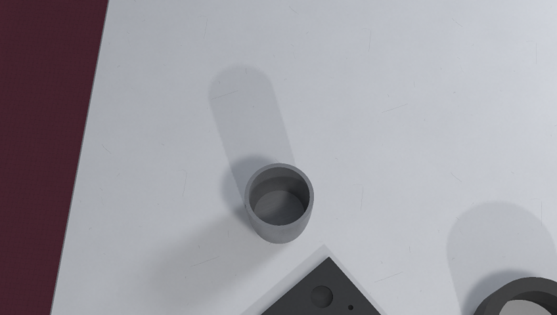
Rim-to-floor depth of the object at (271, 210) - 63 mm
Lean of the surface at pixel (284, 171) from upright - 1 deg
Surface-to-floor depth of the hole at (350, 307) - 6 mm
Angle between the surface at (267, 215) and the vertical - 90 deg
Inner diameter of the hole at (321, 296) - 21 mm
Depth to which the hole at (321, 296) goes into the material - 5 mm
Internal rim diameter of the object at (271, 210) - 56 mm
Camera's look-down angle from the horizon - 70 deg
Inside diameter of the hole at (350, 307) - 5 mm
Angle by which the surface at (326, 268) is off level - 0 deg
